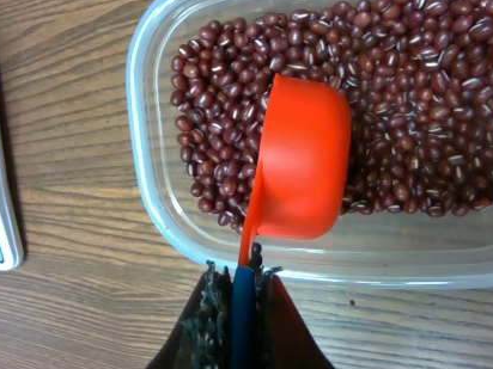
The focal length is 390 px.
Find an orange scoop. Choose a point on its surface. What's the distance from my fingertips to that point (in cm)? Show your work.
Where the fingertips would meet: pixel (252, 294), depth ≈ 9.5 cm
Orange scoop: pixel (297, 194), depth ≈ 12.8 cm
Forward = object depth − fingertip depth = 12.8 − 9.5 = 3.3 cm
Right of the fingertips ≈ 1.5 cm
Down from the fingertips ≈ -2.1 cm
Distance = √(forward² + right² + down²) = √(3.3² + 1.5² + (-2.1)²) = 4.2 cm
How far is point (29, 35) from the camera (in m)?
0.28
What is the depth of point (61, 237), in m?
0.29
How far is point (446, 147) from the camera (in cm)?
15.8
